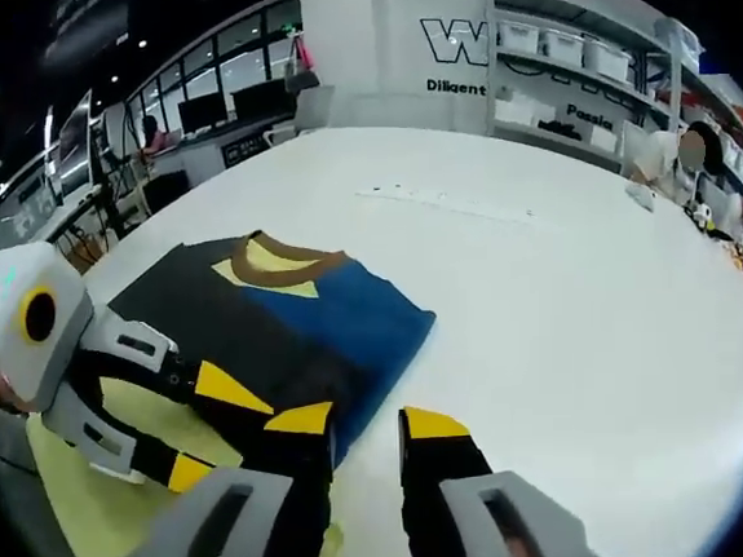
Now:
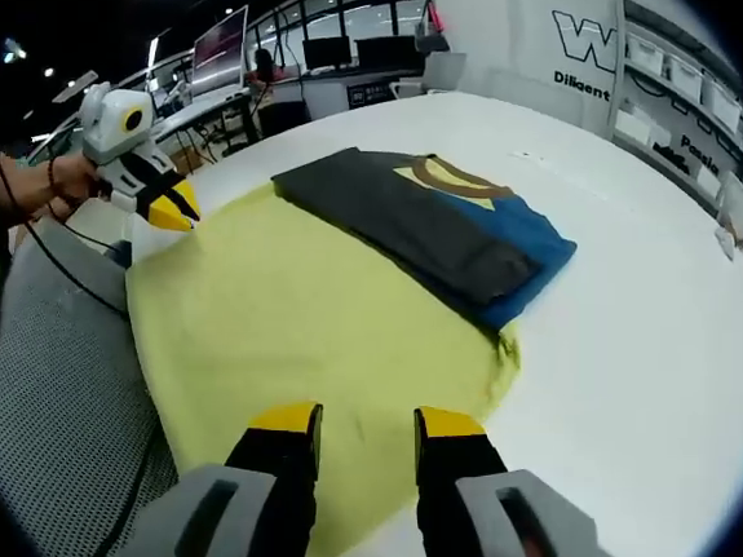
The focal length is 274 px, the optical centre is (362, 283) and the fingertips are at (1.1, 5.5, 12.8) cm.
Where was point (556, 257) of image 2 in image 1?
[402, 348]
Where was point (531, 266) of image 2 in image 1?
[359, 382]
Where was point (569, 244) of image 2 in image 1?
[424, 317]
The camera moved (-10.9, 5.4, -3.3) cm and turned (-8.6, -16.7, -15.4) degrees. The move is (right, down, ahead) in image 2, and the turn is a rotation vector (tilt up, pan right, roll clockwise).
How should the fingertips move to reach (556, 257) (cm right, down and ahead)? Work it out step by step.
Same point in image 1: (402, 348)
Lens distortion: too large to triangulate
Estimated depth ≈ 20.1 cm
Right of the camera ≈ 17.4 cm
Down from the camera ≈ -2.3 cm
Offset = (right, down, depth) - fingertips = (17.4, -2.3, 20.1) - (1.1, 5.5, 12.8) = (16.3, -7.8, 7.3) cm
Would closing now pinch that exact spot? no
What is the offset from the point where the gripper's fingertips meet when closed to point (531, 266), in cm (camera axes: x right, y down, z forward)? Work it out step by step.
Same point in image 1: (359, 382)
Lens distortion: too large to triangulate
Estimated depth ≈ 19.5 cm
Right of the camera ≈ 14.0 cm
Down from the camera ≈ -1.4 cm
Offset = (right, down, depth) - fingertips = (14.0, -1.4, 19.5) - (1.1, 5.5, 12.8) = (12.9, -6.9, 6.7) cm
Would closing now pinch that exact spot? no
